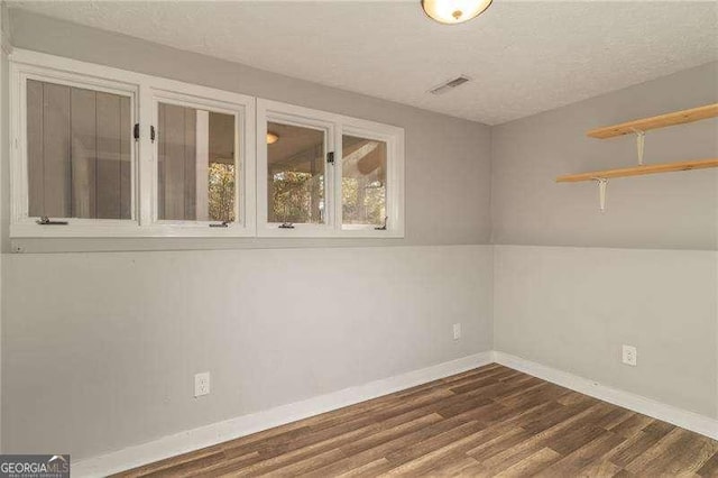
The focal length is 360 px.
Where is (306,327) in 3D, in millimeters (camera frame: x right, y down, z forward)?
(-373, 629, 2566)

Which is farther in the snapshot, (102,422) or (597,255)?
(597,255)

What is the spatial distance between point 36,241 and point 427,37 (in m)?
2.32

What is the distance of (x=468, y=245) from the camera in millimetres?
3502

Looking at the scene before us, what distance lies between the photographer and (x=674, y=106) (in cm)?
246

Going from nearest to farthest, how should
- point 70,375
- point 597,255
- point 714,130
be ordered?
point 70,375 → point 714,130 → point 597,255

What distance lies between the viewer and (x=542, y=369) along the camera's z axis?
3225 millimetres

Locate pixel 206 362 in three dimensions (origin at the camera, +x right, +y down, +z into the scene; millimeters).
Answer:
(-939, 766, 2219)

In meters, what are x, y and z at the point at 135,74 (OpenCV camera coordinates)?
(-1.26, -0.93, 2.03)

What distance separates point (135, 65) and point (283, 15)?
0.92 m

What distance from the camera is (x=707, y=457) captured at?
2.08 metres

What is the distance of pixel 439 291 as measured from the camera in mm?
3266

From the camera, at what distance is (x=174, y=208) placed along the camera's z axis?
2199 millimetres

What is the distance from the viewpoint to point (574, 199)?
119 inches

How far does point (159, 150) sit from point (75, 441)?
1.63m

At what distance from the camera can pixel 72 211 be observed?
1940 millimetres

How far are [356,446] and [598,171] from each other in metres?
2.73

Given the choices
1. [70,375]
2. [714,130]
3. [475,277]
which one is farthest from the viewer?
[475,277]

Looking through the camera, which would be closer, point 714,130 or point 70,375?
point 70,375

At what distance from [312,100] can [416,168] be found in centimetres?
108

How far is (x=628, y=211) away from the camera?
270 centimetres

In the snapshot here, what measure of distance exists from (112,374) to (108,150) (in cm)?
124

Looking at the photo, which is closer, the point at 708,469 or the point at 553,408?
the point at 708,469
